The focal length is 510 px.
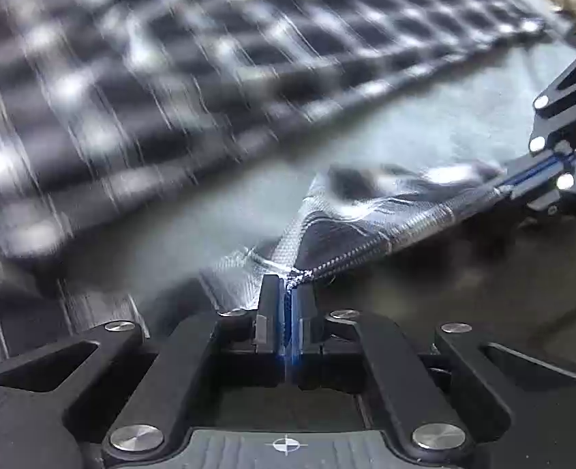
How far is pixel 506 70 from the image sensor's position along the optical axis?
0.488 metres

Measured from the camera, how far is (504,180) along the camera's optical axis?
20.2 cm

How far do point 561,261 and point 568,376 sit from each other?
29.7cm

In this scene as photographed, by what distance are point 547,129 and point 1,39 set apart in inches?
13.79

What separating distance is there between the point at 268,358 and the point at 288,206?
20.1 cm

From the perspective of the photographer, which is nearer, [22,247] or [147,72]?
[22,247]

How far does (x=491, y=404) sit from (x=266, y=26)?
15.32 inches

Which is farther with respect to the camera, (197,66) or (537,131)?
(197,66)

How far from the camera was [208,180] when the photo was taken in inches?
11.35

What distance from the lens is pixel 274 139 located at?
322 millimetres

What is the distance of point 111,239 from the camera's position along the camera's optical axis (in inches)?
9.59

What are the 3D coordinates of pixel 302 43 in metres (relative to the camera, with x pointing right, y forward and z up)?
(0.012, 0.401, 0.157)

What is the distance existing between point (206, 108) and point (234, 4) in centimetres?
14.8

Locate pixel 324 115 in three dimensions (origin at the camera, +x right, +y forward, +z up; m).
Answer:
(0.025, 0.351, 0.083)

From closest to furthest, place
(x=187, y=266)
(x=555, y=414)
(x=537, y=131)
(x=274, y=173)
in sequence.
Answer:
1. (x=555, y=414)
2. (x=537, y=131)
3. (x=187, y=266)
4. (x=274, y=173)

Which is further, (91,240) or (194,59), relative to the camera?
(194,59)

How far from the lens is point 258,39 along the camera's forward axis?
15.23 inches

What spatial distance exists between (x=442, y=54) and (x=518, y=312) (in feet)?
0.903

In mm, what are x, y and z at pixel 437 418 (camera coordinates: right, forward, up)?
(21, 67, -26)

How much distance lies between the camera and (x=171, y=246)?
0.254 metres

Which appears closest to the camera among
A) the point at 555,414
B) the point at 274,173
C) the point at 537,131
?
the point at 555,414

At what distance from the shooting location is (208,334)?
0.097 metres

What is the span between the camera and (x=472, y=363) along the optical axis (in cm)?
8.0
